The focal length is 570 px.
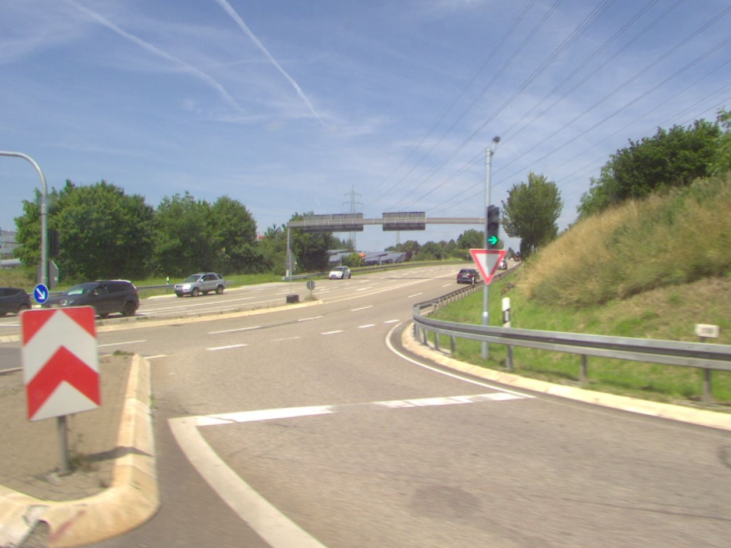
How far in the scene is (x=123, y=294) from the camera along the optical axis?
27807mm

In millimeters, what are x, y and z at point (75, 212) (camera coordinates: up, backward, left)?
(5252, -52238, 25541)

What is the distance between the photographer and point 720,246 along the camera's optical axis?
497 inches

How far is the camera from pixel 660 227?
59.6 ft

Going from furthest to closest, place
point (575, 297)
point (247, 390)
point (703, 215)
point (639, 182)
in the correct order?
point (639, 182) > point (575, 297) > point (703, 215) > point (247, 390)

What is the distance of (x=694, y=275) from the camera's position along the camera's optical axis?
40.1 feet

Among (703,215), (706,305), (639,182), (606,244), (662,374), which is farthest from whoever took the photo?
(639,182)

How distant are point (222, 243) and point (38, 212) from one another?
18.3m

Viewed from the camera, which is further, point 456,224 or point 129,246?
point 456,224

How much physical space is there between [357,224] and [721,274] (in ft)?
179

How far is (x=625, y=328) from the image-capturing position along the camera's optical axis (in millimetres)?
11851

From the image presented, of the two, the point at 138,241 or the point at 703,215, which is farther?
the point at 138,241

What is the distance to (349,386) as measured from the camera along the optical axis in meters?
9.43

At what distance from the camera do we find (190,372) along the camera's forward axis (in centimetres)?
1083

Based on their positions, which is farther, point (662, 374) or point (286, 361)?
point (286, 361)

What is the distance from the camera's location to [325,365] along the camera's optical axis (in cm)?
1204

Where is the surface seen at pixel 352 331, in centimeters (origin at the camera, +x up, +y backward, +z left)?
(-207, -2131, 46)

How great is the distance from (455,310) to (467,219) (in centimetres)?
2991

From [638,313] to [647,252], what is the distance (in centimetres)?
470

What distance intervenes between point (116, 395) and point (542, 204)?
32237mm

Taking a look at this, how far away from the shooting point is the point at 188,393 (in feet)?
28.1

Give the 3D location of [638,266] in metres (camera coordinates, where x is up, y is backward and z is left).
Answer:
(0.20, -16.10, -7.91)

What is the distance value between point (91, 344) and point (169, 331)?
16.5 meters
